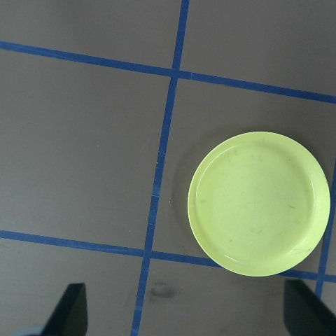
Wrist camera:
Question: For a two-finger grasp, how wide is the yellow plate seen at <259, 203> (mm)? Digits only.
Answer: 185

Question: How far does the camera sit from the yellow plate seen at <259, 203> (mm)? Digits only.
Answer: 425

